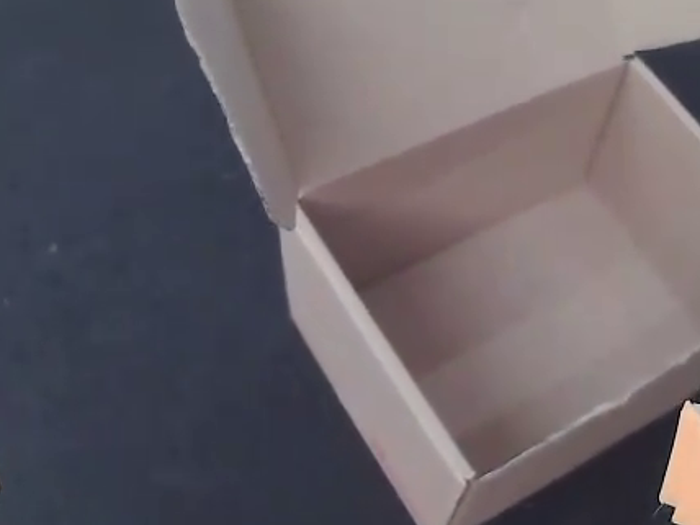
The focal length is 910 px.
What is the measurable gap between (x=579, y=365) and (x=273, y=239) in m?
0.155

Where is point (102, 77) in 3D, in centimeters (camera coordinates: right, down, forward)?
(-14.0, -10.5, 48.5)

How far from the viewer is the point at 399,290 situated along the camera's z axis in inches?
16.25

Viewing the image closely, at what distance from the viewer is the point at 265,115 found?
30.2 centimetres

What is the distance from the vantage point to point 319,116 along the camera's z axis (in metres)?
0.326

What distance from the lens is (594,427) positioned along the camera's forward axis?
0.998ft

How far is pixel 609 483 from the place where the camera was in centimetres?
36.6

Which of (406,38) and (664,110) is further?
(664,110)

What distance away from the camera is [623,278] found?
0.420 metres

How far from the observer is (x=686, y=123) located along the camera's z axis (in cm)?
35.9

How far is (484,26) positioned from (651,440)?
0.634ft

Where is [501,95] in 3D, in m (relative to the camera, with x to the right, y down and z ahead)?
(0.061, -0.067, 0.353)

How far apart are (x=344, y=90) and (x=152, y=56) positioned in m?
0.207

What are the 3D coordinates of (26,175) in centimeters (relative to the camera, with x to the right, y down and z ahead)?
(-16.9, -4.6, 44.6)

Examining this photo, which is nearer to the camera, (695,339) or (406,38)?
(406,38)

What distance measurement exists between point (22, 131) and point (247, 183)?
0.441 feet

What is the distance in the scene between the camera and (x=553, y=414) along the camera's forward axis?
381 millimetres

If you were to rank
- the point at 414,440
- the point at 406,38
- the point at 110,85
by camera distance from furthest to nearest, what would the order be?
the point at 110,85, the point at 406,38, the point at 414,440

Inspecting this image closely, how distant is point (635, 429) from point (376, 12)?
0.676 feet

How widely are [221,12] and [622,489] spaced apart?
254mm

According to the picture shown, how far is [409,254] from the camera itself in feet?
1.354

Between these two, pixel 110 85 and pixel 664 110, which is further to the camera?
pixel 110 85

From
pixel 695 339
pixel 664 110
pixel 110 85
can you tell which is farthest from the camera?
pixel 110 85
